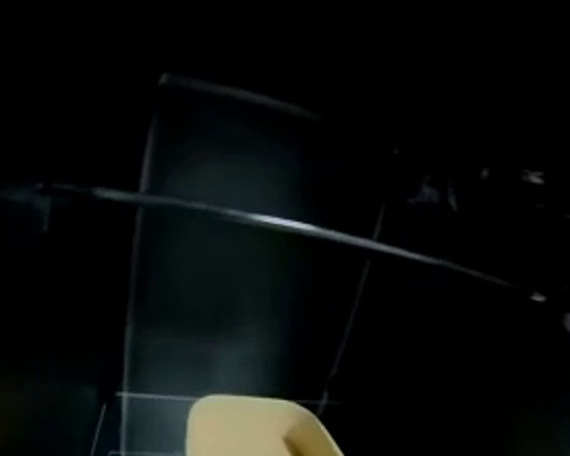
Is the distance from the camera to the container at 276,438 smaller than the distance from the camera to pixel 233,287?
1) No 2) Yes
2) Yes

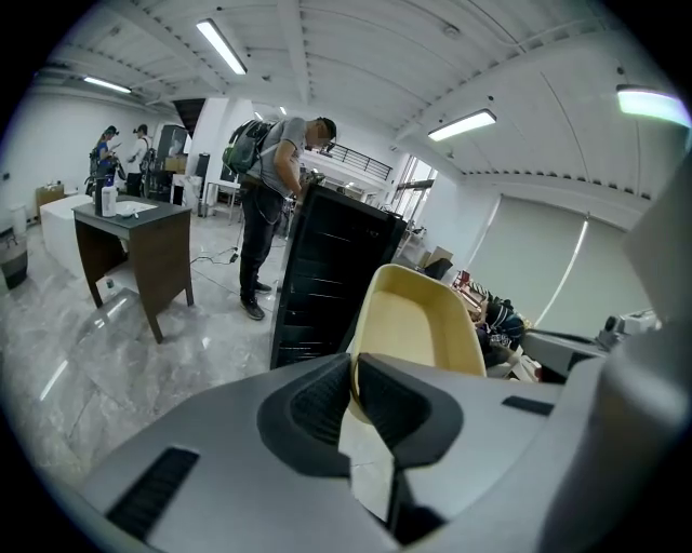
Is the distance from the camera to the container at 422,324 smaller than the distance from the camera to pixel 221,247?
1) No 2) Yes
2) Yes

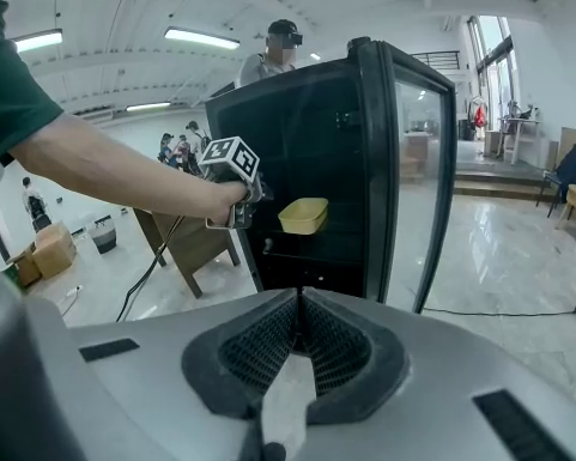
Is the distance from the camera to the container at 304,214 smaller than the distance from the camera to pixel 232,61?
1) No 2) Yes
2) Yes

